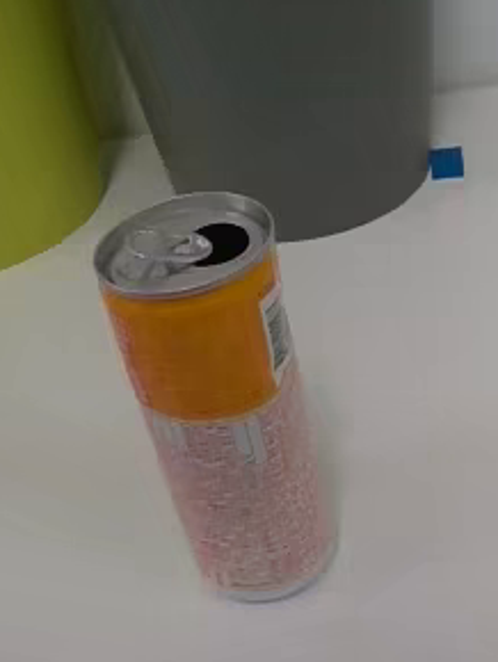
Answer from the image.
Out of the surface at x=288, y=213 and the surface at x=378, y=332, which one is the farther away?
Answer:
surface at x=288, y=213
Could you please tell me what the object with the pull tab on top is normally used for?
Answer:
Holding a drink
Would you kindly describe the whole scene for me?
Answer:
An opened, slim can with an orange upper part and a pale pinkish lower part stands on a white surface. Behind it are a large dark grey rounded object and, to the left, a yellow-green one. A small blue block-like item is visible at the right.
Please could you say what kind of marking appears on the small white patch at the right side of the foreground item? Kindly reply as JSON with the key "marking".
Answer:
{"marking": "barcode"}
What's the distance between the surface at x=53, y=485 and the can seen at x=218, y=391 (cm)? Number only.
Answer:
15.1
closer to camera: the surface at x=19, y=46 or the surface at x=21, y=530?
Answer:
surface at x=21, y=530
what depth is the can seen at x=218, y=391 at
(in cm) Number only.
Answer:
25.3
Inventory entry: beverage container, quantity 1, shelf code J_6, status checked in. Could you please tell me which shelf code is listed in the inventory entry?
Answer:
J_6
